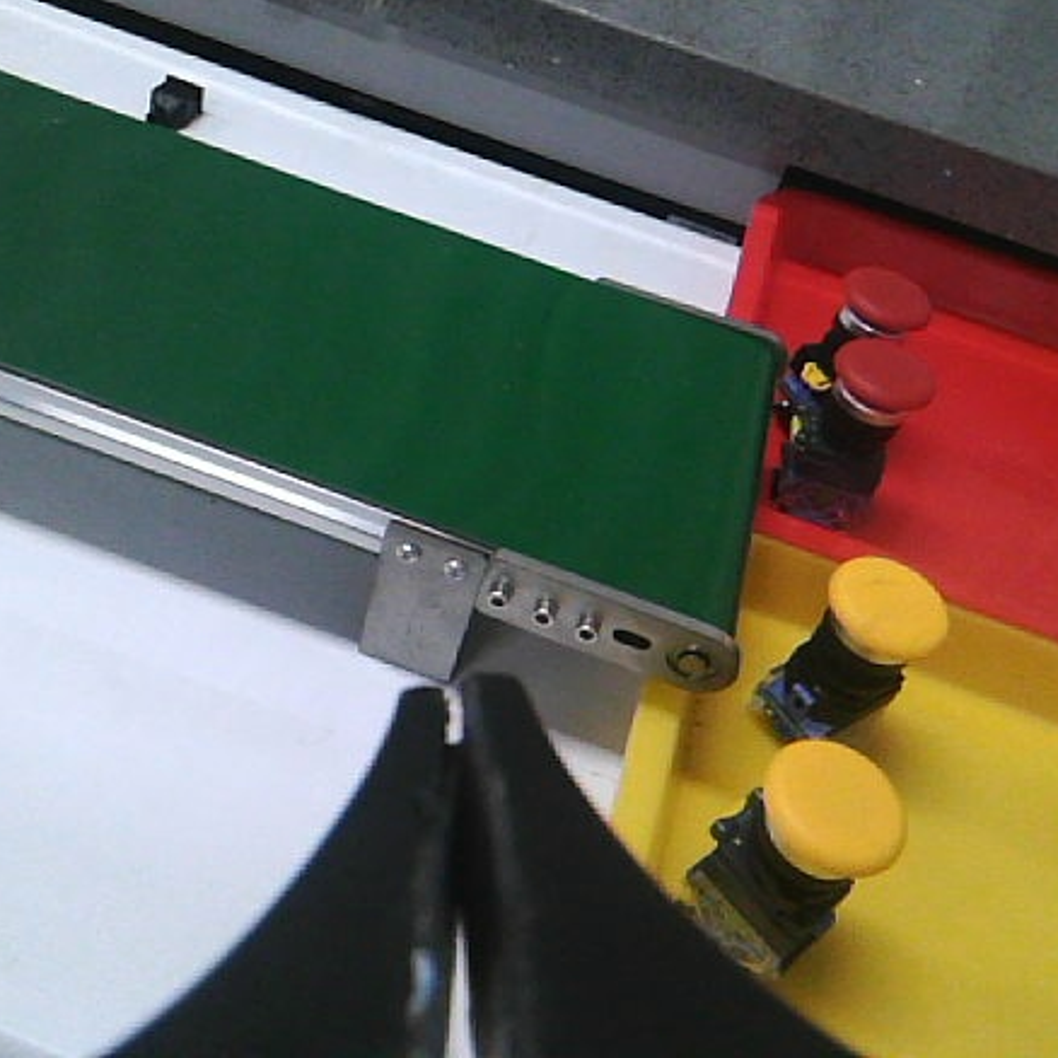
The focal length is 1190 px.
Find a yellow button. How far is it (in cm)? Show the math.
Position in the image: (832, 805)
Opposite edges: (764, 809), (902, 809)
Size in pixels = 902 - 764 = 138 px
Physical size ≈ 3.6 cm
Distance from the camera = focal length · physical size / size in pixels = 1190 · 3.6 / 138 = 31.0 cm
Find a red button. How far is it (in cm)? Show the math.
Position in the image: (885, 298)
Opposite edges: (843, 279), (928, 321)
Size in pixels = √((928 - 843)² + (321 - 279)²) = 95 px
Physical size ≈ 3.7 cm
Distance from the camera = focal length · physical size / size in pixels = 1190 · 3.7 / 95 = 46.3 cm
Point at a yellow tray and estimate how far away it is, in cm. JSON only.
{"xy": [1051, 914], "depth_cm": 38.6}
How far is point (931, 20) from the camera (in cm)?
65.1
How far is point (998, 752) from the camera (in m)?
0.428
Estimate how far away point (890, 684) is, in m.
0.378
